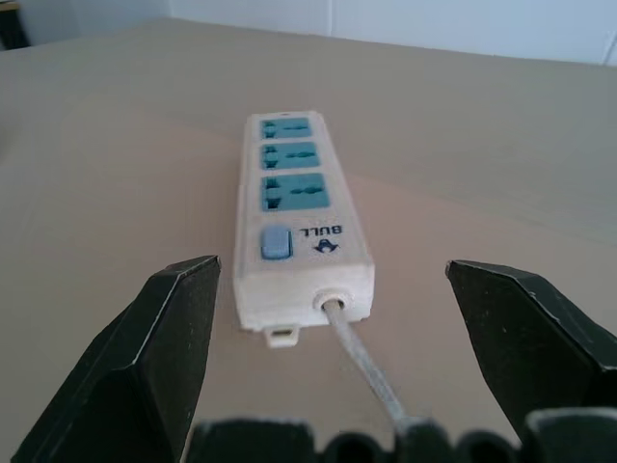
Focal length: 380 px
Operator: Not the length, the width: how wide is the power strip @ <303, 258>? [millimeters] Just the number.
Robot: 58
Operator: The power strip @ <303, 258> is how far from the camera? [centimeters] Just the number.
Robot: 16.0
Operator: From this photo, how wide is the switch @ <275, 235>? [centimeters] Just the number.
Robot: 1.3
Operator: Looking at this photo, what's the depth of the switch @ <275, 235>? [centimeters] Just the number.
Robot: 16.7
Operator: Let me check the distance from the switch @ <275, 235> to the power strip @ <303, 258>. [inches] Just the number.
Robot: 0.7
